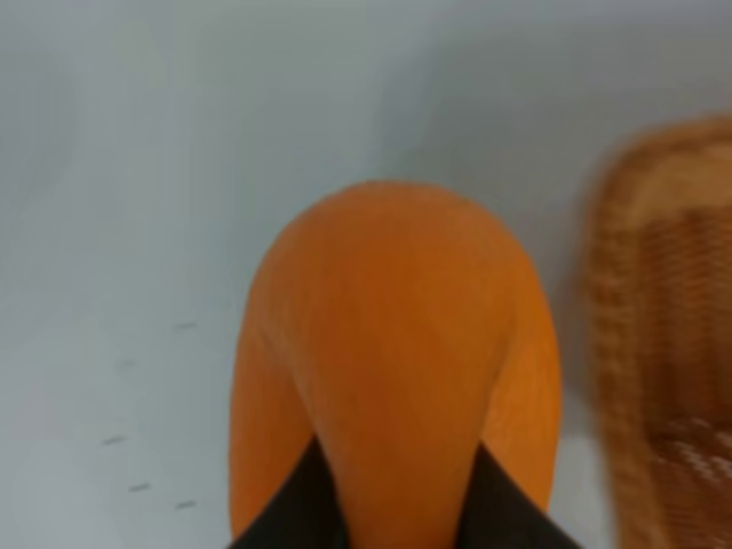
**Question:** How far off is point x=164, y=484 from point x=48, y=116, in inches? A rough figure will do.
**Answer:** 7

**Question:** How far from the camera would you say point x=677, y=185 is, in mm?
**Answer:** 303

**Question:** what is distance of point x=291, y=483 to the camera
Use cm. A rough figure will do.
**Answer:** 9

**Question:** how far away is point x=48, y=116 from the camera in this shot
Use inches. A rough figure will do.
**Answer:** 13

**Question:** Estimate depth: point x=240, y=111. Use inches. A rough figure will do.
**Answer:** 13

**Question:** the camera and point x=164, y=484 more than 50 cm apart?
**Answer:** No.

